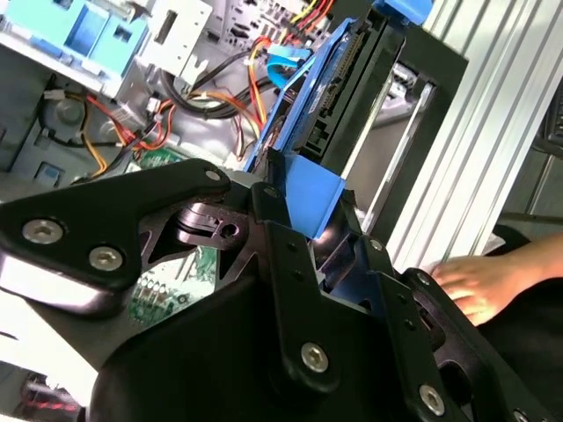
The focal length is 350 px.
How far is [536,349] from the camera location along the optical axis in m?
0.579

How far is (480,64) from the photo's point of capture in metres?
0.520

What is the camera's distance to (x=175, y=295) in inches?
16.66

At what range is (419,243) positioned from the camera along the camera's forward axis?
51.8 centimetres

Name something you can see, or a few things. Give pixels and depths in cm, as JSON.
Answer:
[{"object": "disk", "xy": [310, 196], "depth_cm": 13.3}]

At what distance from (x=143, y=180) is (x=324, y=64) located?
11.1 centimetres

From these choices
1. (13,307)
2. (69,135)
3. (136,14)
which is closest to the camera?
(13,307)

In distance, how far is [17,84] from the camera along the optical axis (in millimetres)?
360

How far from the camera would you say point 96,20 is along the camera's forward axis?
0.812 ft

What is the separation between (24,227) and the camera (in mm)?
62

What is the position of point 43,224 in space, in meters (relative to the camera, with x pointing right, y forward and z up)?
(-0.044, 0.065, -0.003)

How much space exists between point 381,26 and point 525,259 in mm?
526

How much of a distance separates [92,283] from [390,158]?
33.4 centimetres

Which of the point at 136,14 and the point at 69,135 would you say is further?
the point at 69,135

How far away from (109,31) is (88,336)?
0.843 feet

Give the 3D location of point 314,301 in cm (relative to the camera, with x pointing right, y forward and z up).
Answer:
(0.8, 7.7, -2.1)

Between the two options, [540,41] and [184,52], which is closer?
[184,52]

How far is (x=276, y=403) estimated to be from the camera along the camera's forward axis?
61 millimetres
